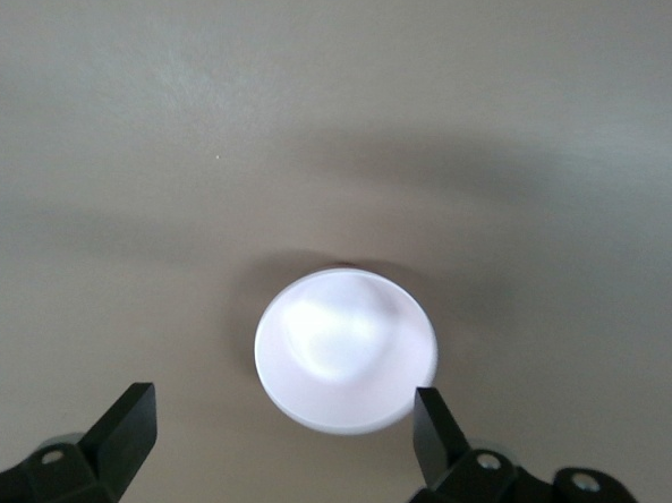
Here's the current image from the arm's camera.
Quick one: lateral offset from the jaws to the white bowl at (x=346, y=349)? Measure in millimeters. Leave out the unit. Positive means left.
-34

What's the approach-axis offset to the white bowl from the fingertips? Measure in millimeters. Leave out the unit.
157

